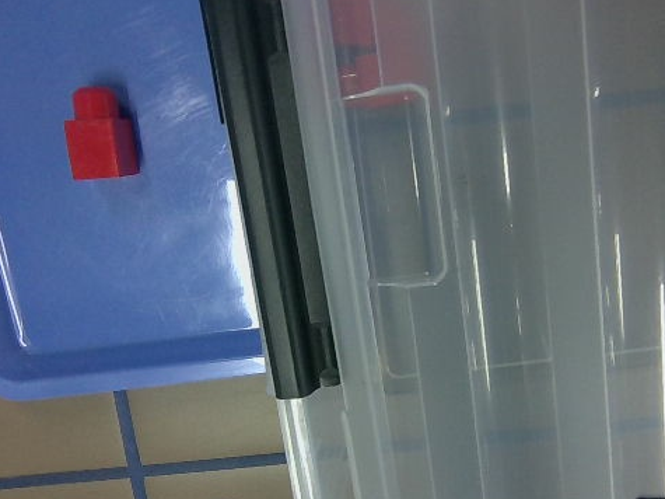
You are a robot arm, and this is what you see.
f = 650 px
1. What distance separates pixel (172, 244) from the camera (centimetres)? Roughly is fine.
roughly 46 cm
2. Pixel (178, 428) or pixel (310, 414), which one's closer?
pixel (310, 414)
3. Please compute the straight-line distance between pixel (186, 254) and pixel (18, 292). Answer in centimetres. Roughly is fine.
roughly 12 cm
